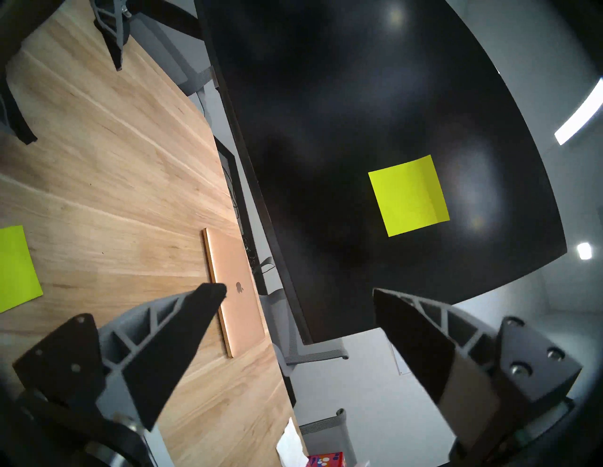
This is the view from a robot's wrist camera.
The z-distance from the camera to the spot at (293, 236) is 289 mm.
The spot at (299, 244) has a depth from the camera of 287 mm.
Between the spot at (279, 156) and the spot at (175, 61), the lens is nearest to the spot at (279, 156).
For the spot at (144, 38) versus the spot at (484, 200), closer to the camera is the spot at (484, 200).
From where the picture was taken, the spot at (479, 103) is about 232 mm away.
